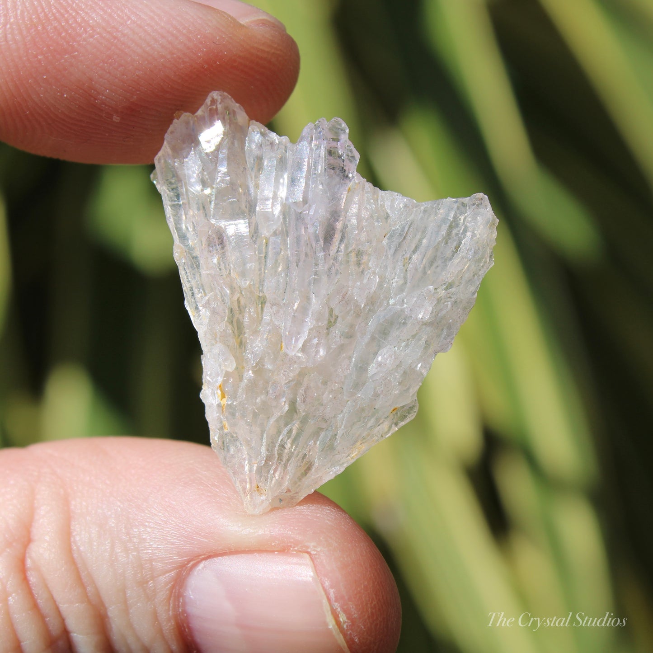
Query: What's the grasp width for the translucent quartz crystal @ (309, 292)? Answer in a sentence.
Result: In reality, the translucent quartz crystal @ (309, 292) is 26 mm wide.
